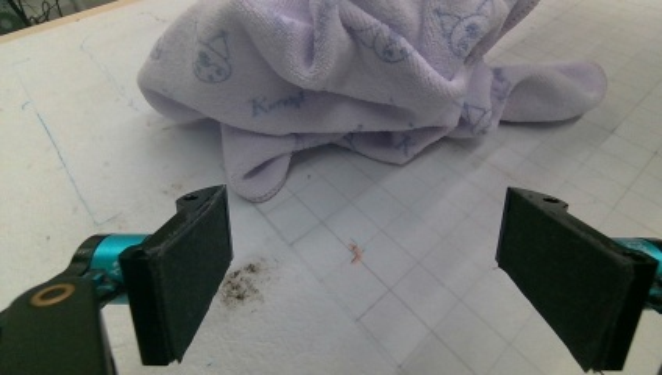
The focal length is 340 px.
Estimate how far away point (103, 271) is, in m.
0.071
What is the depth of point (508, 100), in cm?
21.2
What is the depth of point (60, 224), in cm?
17.6
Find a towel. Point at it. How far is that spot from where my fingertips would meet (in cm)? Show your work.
Where the fingertips would meet: pixel (360, 210), depth ≈ 11.4 cm
Towel: pixel (352, 71), depth ≈ 15.6 cm
Ahead = object depth - fingertip depth = 15.6 - 11.4 = 4.2 cm
Right of the fingertips ≈ 0.0 cm
Down from the fingertips ≈ -6.1 cm
Total distance = √(ahead² + right² + down²) = √(4.2² + 0.0² + (-6.1)²) = 7.4 cm
